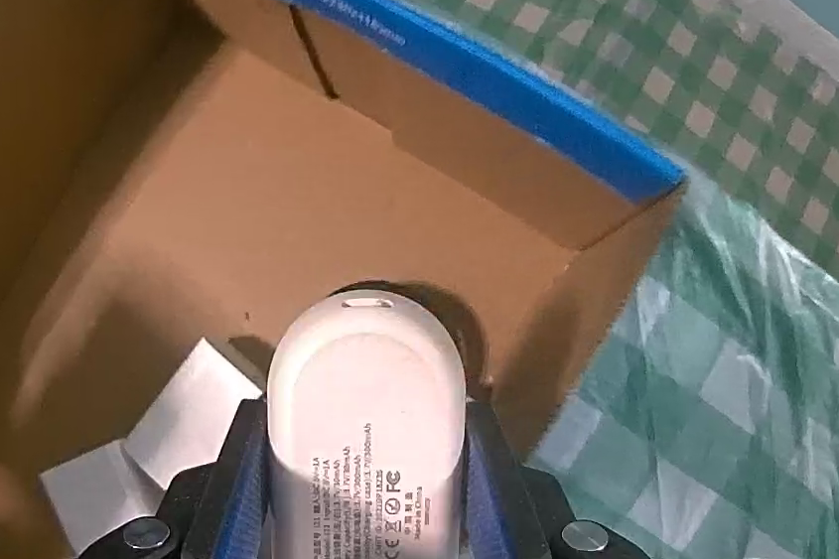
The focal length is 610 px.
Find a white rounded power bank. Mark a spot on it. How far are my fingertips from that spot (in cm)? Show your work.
Where the fingertips would meet: pixel (369, 433), depth ≈ 12.9 cm
White rounded power bank: pixel (364, 378), depth ≈ 10.5 cm
Ahead = object depth - fingertip depth = 10.5 - 12.9 = -2.4 cm
Right of the fingertips ≈ -0.1 cm
Down from the fingertips ≈ -1.7 cm
Total distance = √(ahead² + right² + down²) = √((-2.4)² + (-0.1)² + (-1.7)²) = 2.9 cm
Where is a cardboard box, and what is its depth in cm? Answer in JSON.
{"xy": [166, 132], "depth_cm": 26.7}
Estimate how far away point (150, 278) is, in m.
0.258
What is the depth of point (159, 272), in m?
0.258
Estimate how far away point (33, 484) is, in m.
0.250
